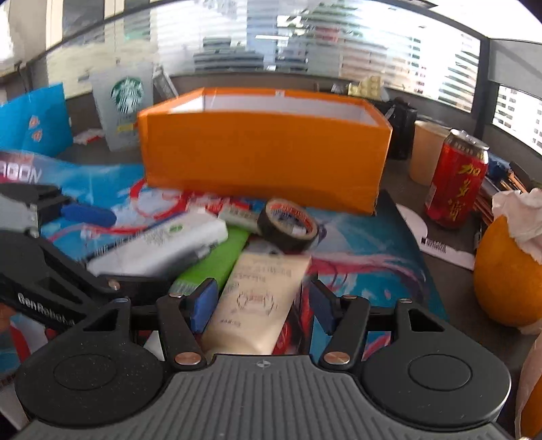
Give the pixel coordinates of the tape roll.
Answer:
(288, 225)

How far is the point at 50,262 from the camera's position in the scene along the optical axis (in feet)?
0.348

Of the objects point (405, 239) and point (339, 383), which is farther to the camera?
point (405, 239)

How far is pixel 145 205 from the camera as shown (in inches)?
11.13

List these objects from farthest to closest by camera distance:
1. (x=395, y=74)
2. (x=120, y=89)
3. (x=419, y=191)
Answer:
1. (x=395, y=74)
2. (x=120, y=89)
3. (x=419, y=191)

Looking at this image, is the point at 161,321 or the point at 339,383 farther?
the point at 161,321

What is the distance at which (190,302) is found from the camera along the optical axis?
0.308 feet

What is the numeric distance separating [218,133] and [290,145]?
75mm

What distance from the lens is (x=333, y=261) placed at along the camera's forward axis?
213mm

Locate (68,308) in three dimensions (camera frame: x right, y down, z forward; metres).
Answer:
(-0.087, 0.038, 0.086)

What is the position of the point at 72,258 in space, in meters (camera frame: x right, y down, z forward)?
(-0.194, 0.034, 0.207)

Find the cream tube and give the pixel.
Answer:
(259, 291)

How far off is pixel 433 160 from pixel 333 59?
11.66 inches

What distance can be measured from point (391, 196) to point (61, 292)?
0.358 meters

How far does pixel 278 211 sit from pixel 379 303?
119 mm

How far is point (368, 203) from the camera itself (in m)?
0.256

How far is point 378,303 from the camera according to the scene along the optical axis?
6.89 inches

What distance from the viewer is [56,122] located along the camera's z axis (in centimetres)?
45.5

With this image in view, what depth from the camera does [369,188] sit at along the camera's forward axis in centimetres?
24.6
